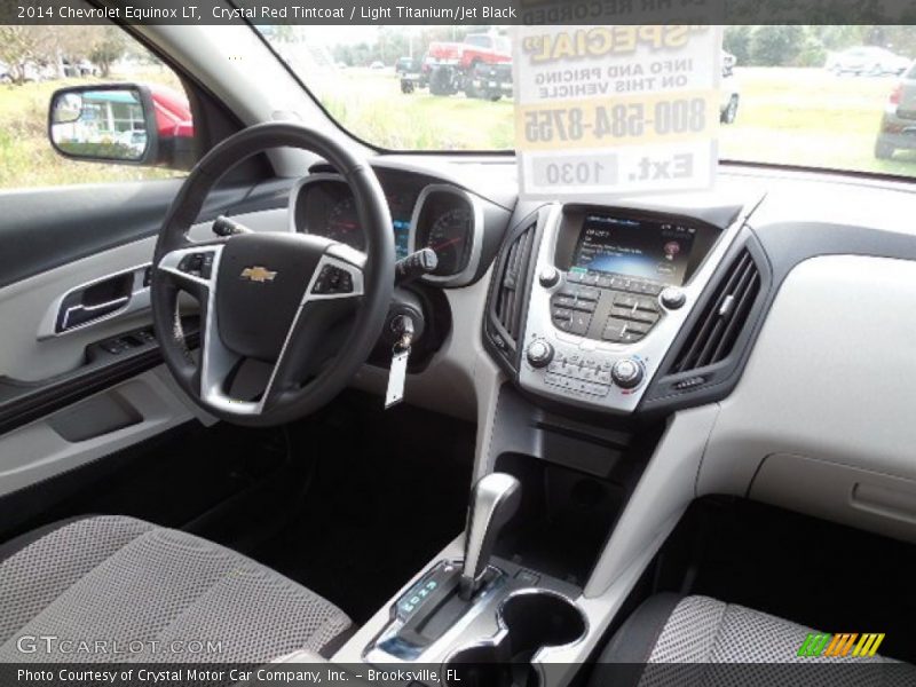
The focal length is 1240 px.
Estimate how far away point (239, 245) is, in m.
1.55
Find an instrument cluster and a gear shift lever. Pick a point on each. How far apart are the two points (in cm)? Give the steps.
Instrument cluster: pixel (409, 220), depth ≈ 178.6 cm
Gear shift lever: pixel (487, 524), depth ≈ 150.7 cm
Offset across the image ≈ 41.0 cm
Depth offset = 178.6 - 150.7 = 27.9 cm
Distance = √(offset across the image² + depth offset²) = √(41.0² + 27.9²) = 49.6 cm
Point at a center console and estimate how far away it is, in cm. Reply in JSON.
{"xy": [607, 300], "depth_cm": 160.9}
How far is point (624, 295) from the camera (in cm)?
160.5
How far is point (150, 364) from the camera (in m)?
1.88
